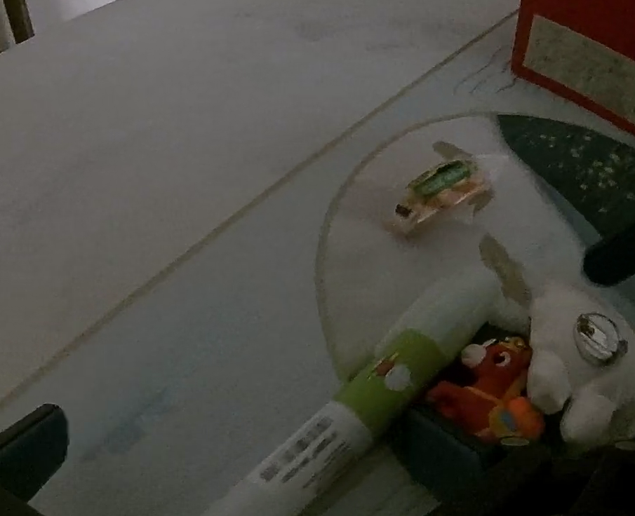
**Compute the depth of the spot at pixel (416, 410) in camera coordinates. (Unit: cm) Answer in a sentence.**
The photo places the spot at pixel (416, 410) at a depth of 13.3 centimeters.

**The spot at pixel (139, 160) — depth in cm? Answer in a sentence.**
The scene depth at the spot at pixel (139, 160) is 24.3 centimeters.

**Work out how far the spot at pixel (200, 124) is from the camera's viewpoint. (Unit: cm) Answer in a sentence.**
The spot at pixel (200, 124) sits 26.4 centimeters from the camera.

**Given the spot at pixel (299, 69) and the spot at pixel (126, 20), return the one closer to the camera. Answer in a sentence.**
Of the two, the spot at pixel (299, 69) and the spot at pixel (126, 20), the one nearest the camera is the spot at pixel (299, 69).

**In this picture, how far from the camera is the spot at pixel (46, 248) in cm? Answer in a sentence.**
The distance between the lens and the spot at pixel (46, 248) is 20.3 centimeters.

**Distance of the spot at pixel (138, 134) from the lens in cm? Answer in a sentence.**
Measured from the camera, the spot at pixel (138, 134) is 25.8 centimeters away.

